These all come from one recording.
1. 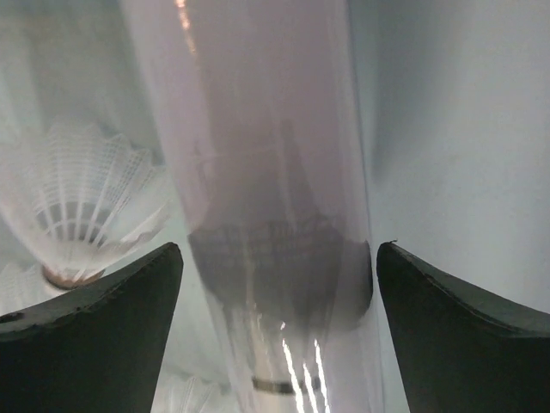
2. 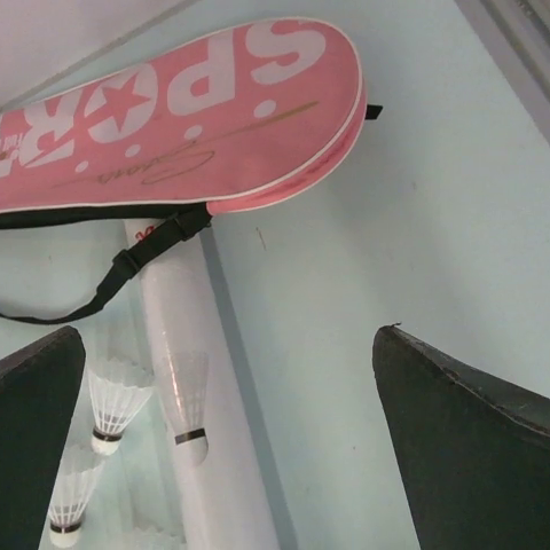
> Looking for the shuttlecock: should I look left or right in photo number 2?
left
